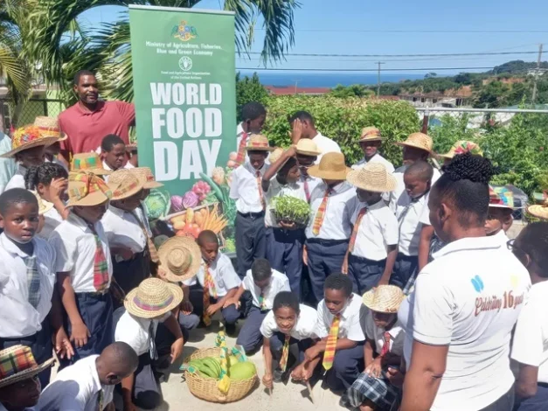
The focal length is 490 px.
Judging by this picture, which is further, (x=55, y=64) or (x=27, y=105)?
(x=27, y=105)

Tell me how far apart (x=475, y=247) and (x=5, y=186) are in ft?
12.1

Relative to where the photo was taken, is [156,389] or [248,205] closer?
[156,389]

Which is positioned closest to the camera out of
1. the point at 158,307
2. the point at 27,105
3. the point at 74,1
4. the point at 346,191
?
the point at 158,307

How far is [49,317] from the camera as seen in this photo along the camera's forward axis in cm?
345

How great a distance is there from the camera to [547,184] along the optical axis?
13.4 ft

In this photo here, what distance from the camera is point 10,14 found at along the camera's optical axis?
349 inches

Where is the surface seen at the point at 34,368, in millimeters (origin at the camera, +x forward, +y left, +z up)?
(2487, 1247, -849)

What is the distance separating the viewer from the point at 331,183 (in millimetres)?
4872

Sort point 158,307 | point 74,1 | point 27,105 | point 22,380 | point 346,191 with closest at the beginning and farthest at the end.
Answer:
point 22,380 → point 158,307 → point 346,191 → point 74,1 → point 27,105

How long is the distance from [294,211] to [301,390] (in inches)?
65.4

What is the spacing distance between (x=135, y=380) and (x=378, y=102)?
6.81 metres

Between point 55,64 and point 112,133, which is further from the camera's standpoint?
point 55,64

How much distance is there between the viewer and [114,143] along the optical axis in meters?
4.75

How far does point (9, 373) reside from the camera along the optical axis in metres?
2.49

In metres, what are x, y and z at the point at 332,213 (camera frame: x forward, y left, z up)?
(4.86, -0.58, -0.08)

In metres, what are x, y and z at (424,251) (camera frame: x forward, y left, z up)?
(4.18, -1.27, -0.39)

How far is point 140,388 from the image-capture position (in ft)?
12.5

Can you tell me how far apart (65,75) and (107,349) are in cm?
585

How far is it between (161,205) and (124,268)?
5.30 feet

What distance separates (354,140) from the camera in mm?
8221

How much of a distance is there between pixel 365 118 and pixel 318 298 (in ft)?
12.8

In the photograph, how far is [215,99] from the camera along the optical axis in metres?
5.96
